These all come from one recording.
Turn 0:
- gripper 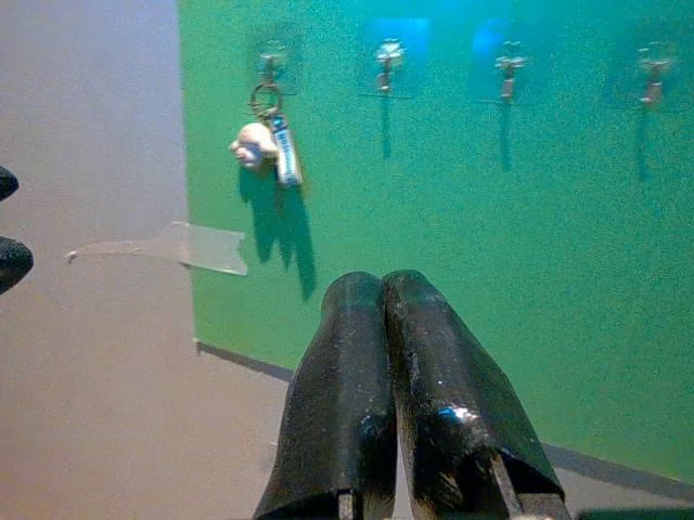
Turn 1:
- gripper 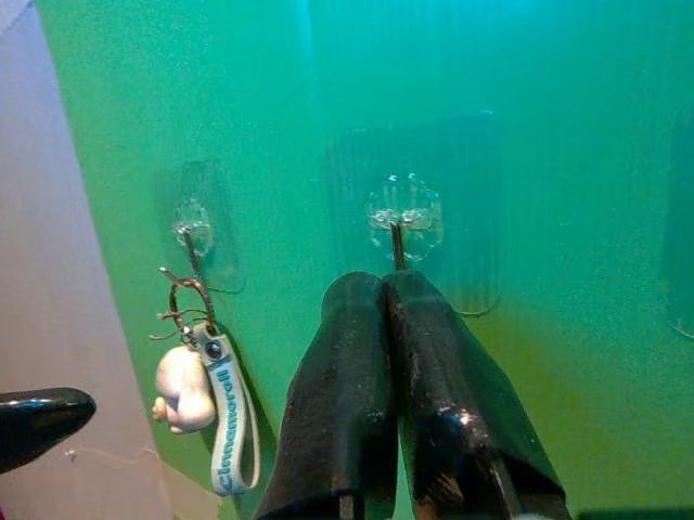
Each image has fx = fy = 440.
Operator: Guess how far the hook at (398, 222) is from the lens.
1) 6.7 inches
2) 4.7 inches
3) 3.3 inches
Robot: 2
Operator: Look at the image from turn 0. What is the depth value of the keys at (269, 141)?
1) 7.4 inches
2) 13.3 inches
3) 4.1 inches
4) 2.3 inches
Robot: 2
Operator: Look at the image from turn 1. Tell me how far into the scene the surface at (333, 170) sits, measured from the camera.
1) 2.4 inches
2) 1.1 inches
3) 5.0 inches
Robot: 3
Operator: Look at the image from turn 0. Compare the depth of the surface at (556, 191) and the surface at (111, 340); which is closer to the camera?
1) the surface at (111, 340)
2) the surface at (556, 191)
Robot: 2
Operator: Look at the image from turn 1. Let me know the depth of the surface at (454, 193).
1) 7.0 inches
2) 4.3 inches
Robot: 2
